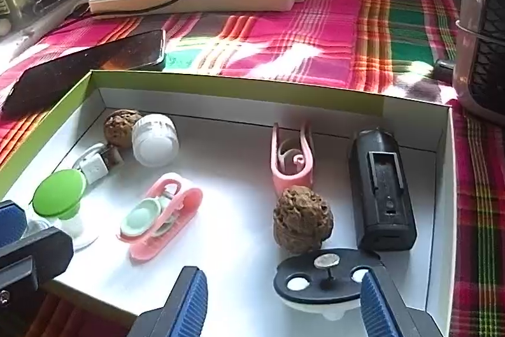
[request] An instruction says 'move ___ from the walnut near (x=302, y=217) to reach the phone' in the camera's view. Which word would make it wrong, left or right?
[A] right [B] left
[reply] A
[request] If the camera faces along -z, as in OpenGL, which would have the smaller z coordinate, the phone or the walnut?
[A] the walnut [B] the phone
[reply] B
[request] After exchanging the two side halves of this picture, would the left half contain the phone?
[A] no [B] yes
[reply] A
